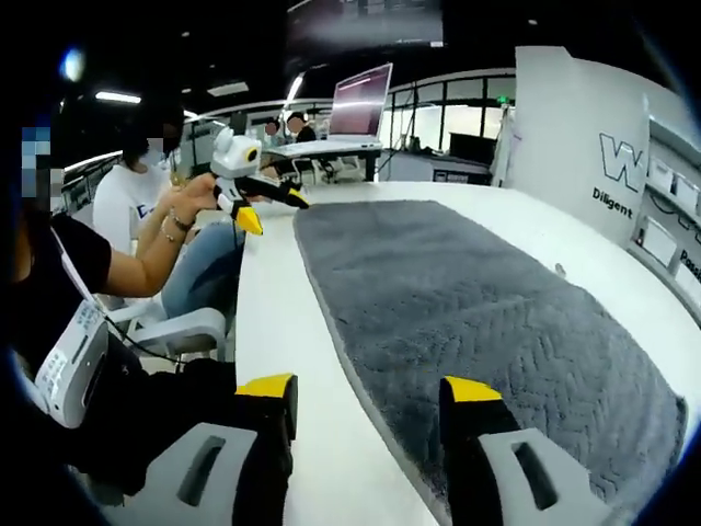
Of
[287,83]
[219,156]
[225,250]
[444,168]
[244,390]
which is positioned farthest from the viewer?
[287,83]

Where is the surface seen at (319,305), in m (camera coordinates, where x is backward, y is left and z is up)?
(-0.212, 0.041, -0.030)

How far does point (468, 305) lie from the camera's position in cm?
20.3

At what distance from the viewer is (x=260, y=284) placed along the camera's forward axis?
23.5 centimetres

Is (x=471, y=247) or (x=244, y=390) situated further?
(x=471, y=247)

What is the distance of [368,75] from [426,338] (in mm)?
708

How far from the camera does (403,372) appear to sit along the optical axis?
146 mm

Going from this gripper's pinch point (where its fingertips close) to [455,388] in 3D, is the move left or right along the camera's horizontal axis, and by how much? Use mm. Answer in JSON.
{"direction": "right", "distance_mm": 30}

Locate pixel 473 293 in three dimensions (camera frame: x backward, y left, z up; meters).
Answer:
(-0.218, -0.113, -0.021)

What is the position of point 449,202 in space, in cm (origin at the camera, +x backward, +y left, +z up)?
(-55.5, -22.4, 18.3)

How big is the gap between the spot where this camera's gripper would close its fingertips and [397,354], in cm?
3.3

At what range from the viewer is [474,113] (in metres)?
2.962

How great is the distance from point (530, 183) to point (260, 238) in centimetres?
283.3

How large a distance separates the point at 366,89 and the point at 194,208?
0.558 m

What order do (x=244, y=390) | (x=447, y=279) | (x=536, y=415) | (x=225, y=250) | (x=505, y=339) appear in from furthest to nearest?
(x=225, y=250)
(x=447, y=279)
(x=505, y=339)
(x=536, y=415)
(x=244, y=390)

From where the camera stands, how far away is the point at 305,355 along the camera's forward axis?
163mm

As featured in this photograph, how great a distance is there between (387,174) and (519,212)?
2.539m

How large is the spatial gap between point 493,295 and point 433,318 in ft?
0.268

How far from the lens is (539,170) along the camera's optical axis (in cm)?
185.5

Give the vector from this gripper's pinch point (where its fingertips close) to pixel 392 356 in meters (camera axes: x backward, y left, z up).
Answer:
(-0.029, -0.010, -0.005)

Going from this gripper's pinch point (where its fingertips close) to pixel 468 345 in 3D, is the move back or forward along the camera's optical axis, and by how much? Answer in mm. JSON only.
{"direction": "forward", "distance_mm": 34}

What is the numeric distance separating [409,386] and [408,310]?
2.90 inches

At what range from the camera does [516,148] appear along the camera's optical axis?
1951mm

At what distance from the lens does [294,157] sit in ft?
1.529

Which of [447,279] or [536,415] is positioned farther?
[447,279]

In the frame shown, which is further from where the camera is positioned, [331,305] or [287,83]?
[287,83]

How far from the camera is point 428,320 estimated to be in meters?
0.187
